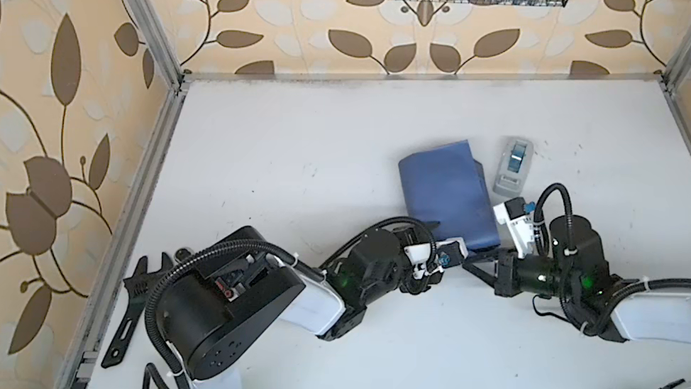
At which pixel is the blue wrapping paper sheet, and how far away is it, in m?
(447, 187), 0.953 m
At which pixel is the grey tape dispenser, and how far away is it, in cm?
(516, 162), 102.0 cm
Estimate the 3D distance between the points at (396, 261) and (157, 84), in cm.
78.6
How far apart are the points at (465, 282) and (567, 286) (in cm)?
18.3
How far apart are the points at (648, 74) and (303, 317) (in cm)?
102.8
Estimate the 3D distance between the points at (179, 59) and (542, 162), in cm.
86.9
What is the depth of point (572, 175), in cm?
106.0
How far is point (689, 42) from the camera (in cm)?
116.1
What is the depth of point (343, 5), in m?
1.107
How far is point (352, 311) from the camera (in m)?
0.699
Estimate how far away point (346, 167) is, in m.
1.061
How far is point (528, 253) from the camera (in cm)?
81.1
